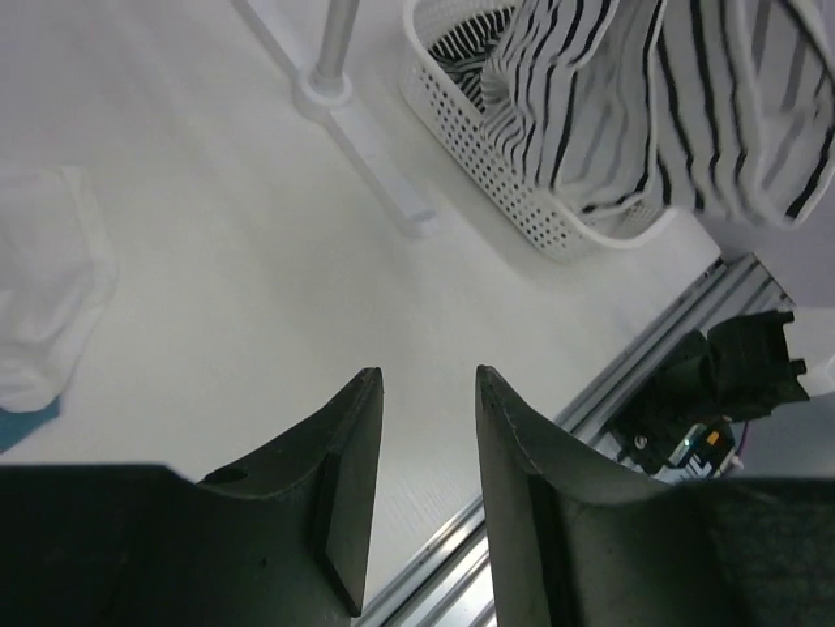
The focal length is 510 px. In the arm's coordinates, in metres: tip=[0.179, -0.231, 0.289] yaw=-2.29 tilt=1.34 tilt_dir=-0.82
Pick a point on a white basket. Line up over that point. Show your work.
White basket: pixel (555, 229)
Spot straight below the gripper: (287, 488)
Gap right in the picture ~ 0.228 m
Gap up in the picture ~ 0.257 m
Picture right, in the arm's axes = (cos(yaw), sin(yaw)) = (cos(-2.29), sin(-2.29)) = (-0.659, -0.752)
Picture up, in the arm's axes = (-sin(yaw), cos(yaw)) = (0.752, -0.659)
Move = gap right * picture right + gap up * picture up = 0.228 * (-0.659, -0.752) + 0.257 * (0.752, -0.659) = (0.043, -0.341) m
Target = tip + move = (0.179, -0.231) + (0.043, -0.341) = (0.222, -0.572) m
Length of the move = sqrt(0.043**2 + (-0.341)**2) = 0.344 m
Lined up to begin with (within 0.02 m)? 0.344 >= 0.02, so no
